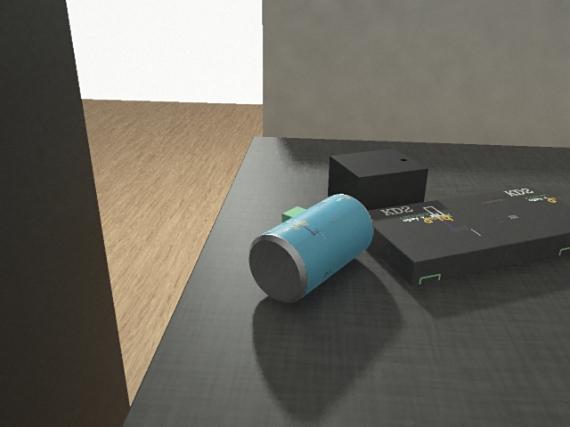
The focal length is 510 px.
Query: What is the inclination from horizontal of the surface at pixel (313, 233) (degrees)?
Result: 30
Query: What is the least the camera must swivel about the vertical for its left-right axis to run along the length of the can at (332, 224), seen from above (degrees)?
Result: 52
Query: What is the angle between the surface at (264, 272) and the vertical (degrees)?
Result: 0
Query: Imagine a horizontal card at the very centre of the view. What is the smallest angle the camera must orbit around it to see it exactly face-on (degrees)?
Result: 65
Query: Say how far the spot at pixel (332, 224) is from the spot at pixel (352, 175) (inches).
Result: 6.0
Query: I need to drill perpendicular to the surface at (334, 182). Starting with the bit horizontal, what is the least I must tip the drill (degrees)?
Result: 0
